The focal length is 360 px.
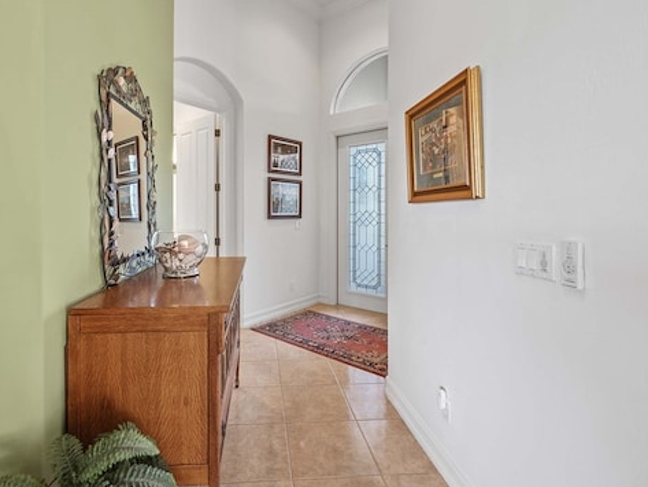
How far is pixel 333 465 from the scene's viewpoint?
5.74ft

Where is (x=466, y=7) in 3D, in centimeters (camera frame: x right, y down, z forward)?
(55, -93, 144)

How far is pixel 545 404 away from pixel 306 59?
4.10 meters

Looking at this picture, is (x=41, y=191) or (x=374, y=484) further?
(x=374, y=484)

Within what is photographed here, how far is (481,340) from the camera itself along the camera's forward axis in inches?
56.2

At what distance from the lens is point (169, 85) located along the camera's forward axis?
206 cm

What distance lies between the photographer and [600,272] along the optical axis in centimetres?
94

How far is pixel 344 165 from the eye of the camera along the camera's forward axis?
4.39 metres

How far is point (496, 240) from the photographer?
1.33 meters

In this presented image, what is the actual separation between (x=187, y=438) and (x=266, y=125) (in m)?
3.14

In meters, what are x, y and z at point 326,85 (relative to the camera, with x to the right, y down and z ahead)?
(0.01, -1.94, 4.32)

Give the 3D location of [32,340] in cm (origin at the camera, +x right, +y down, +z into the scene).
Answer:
(-85, 28, 95)

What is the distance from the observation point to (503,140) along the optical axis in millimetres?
1273

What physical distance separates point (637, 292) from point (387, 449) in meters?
1.44

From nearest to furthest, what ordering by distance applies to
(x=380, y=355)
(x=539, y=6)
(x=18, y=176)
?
(x=18, y=176)
(x=539, y=6)
(x=380, y=355)

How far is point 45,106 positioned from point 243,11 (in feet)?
9.87

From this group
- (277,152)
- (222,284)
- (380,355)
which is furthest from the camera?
(277,152)

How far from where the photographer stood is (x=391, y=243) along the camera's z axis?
7.83 ft

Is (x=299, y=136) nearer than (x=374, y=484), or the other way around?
(x=374, y=484)

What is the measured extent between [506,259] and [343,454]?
1240 mm

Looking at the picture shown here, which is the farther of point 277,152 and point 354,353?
point 277,152

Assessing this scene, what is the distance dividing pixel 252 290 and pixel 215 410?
249 centimetres

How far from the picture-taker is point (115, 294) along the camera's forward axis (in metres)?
1.28
